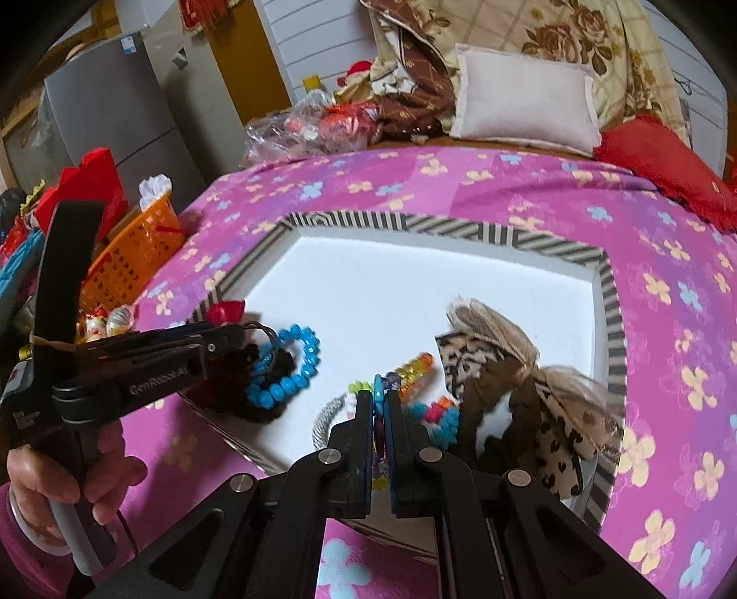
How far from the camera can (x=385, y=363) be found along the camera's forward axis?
0.19 metres

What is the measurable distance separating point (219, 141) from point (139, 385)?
1693mm

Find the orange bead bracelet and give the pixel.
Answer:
(417, 364)

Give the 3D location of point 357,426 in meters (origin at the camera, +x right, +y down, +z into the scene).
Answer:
(-0.005, 0.035, 0.095)

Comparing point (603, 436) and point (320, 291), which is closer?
point (603, 436)

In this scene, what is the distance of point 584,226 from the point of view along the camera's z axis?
0.783 ft

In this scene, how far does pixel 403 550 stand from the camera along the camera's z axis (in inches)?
3.64

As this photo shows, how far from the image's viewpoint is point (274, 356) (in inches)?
7.89

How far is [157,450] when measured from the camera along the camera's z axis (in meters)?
0.19

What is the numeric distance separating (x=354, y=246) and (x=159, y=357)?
223 mm

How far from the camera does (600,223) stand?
0.777ft

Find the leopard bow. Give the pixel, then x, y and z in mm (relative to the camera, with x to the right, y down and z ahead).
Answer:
(498, 369), at (67, 22, 138)

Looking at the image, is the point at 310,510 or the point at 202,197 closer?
the point at 310,510

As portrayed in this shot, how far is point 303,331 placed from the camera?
0.22m

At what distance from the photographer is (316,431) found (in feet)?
0.55

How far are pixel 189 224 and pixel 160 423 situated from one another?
49.8 cm

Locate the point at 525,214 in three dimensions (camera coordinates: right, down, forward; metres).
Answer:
(0.176, -0.128, 0.271)

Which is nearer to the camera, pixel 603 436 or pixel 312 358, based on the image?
pixel 603 436

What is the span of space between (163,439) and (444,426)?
0.24 metres
